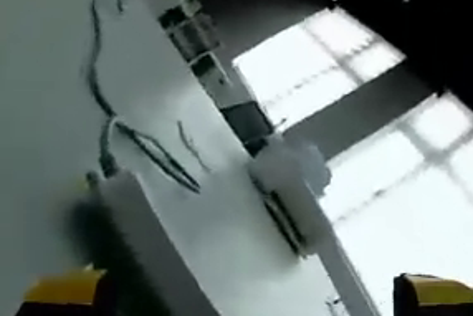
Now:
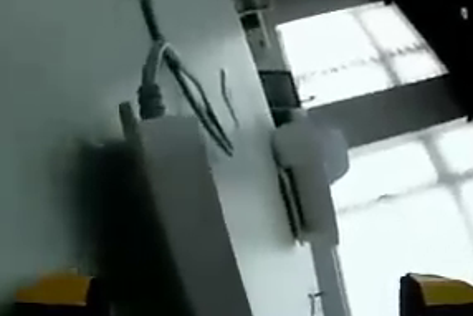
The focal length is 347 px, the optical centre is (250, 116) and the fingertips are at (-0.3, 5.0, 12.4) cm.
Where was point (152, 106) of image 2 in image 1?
[113, 170]
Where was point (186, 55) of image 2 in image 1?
[138, 120]
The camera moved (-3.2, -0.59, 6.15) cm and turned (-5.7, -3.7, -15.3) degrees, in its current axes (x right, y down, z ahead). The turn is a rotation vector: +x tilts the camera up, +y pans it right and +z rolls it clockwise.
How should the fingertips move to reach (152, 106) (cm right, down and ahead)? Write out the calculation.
Match in image 1: (113, 170)
Lens distortion: too large to triangulate
Depth by eye ≈ 14.7 cm
Right of the camera = (x − centre x) × depth / focal length = (152 − 250) × 14.7 / 347 = -4.2 cm
Down from the camera = (y − centre y) × depth / focal length = (106 − 116) × 14.7 / 347 = -0.4 cm
From the fingertips = (right, down, depth) − fingertips = (-4.2, -0.4, 14.7) − (-0.3, 5.0, 12.4) = (-3.9, -5.4, 2.3) cm
Is that point where the fingertips would close? no
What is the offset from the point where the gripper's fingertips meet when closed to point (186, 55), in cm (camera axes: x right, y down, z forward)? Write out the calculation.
Match in image 1: (138, 120)
Lens distortion: too large to triangulate
Depth by eye ≈ 34.2 cm
Right of the camera ≈ -6.5 cm
Down from the camera ≈ -6.1 cm
From the fingertips = (right, down, depth) − fingertips = (-6.5, -6.1, 34.2) − (-0.3, 5.0, 12.4) = (-6.2, -11.1, 21.8) cm
Is that point where the fingertips would close? no
